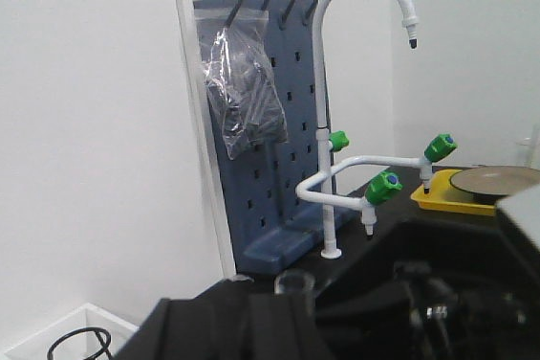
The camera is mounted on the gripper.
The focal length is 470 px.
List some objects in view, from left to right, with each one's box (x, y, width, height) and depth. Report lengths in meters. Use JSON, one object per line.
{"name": "clear plastic bag", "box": [196, 8, 92, 151], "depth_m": 0.877}
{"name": "blue pegboard", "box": [212, 0, 111, 274], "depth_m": 1.073}
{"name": "white lab faucet", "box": [296, 0, 161, 259], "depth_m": 1.003}
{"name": "yellow plastic tray", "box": [410, 169, 85, 47], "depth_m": 1.200}

